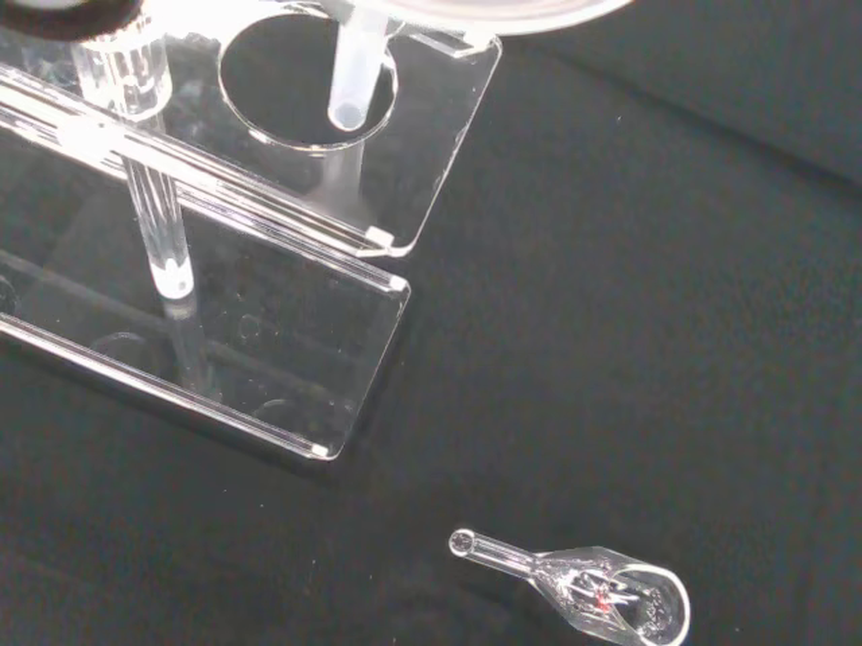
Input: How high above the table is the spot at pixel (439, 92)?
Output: It's 0.15 metres up.
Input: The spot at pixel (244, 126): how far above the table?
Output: It's 0.14 metres up.
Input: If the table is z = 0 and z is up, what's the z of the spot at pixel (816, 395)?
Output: Its height is 0.00 metres.
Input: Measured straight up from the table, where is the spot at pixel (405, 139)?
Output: It's 0.14 metres up.
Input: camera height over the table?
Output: The camera is at 0.36 metres.
